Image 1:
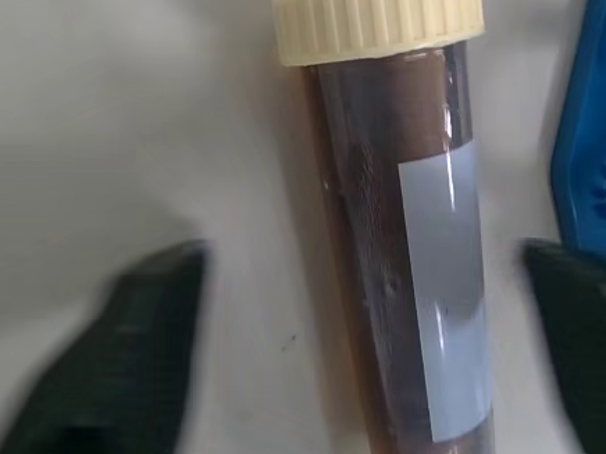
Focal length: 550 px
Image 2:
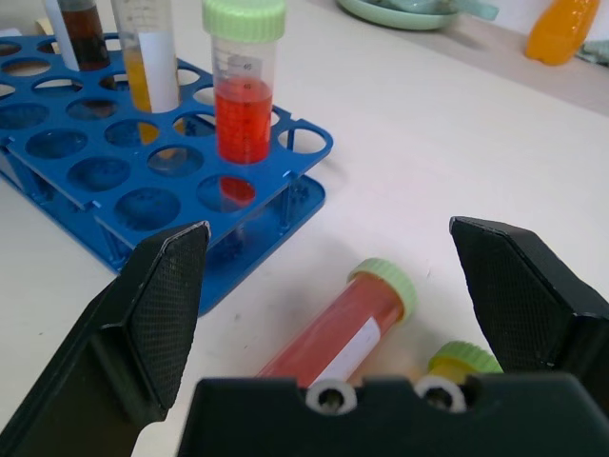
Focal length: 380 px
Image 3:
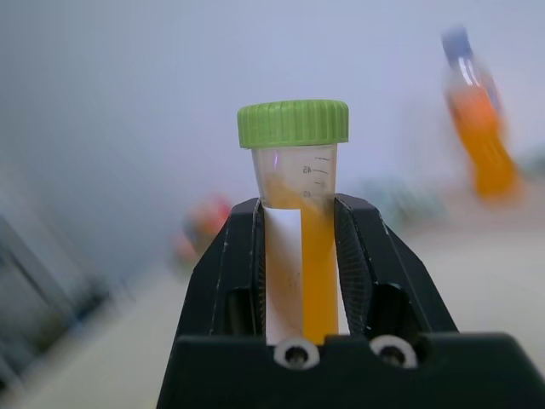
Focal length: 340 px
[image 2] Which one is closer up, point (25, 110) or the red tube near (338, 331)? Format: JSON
{"value": "red tube near (338, 331)"}
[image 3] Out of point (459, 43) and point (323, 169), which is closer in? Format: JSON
{"value": "point (323, 169)"}
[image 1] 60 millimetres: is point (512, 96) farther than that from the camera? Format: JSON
{"value": true}
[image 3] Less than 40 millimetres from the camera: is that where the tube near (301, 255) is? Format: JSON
{"value": false}
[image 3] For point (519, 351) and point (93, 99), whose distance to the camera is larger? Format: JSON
{"value": "point (93, 99)"}
